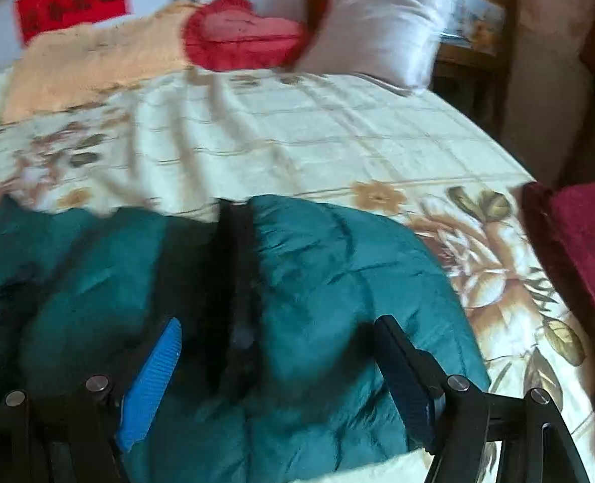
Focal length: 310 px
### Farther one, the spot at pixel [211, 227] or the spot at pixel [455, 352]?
The spot at pixel [211, 227].

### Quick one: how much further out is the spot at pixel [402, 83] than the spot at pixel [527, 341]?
31.5 cm.

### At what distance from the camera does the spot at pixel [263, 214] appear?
14.7 cm.

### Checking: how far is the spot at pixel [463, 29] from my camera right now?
64.0 cm.

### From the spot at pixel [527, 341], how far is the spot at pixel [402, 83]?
48.7 cm.

